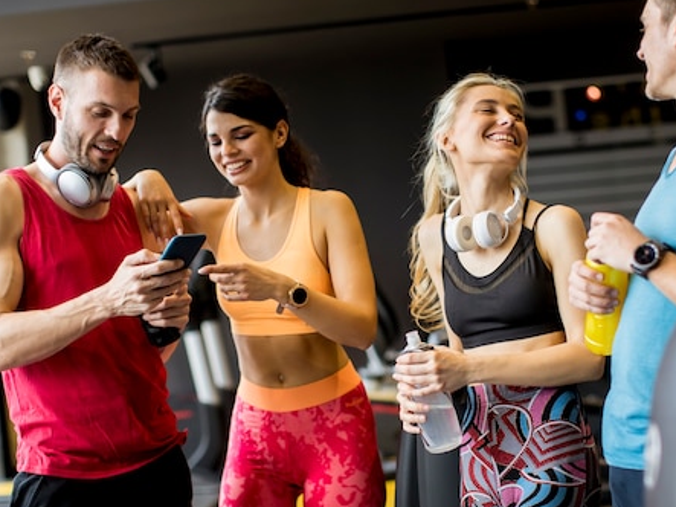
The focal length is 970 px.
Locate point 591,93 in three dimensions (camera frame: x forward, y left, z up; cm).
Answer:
(673, -177, 112)

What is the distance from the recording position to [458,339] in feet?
6.63

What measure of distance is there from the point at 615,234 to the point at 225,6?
4.03 metres

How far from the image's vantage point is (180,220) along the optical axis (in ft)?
7.55

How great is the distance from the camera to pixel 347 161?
6.93 metres

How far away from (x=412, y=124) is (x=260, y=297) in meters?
5.00

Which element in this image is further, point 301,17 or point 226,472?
point 301,17

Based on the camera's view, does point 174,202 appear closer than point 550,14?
Yes

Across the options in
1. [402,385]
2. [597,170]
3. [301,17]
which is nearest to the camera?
[402,385]

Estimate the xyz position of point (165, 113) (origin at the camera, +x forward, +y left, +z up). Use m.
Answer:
(7.11, 1.25, 1.01)

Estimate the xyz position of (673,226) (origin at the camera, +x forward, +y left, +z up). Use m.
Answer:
(1.42, -0.50, 0.04)

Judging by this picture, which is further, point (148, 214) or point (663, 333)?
point (148, 214)

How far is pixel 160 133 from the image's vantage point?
7110 mm

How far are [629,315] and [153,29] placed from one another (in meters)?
4.50

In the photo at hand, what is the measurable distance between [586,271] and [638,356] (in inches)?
6.1

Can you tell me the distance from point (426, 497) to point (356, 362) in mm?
5115

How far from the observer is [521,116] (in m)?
2.07

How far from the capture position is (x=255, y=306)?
7.39 feet

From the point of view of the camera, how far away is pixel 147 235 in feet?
7.17

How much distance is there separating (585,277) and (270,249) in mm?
949

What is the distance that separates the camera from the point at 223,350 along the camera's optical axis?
5.76 metres

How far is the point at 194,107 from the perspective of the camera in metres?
7.09

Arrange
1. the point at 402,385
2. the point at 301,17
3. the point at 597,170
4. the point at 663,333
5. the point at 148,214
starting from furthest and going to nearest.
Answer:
the point at 597,170, the point at 301,17, the point at 148,214, the point at 402,385, the point at 663,333
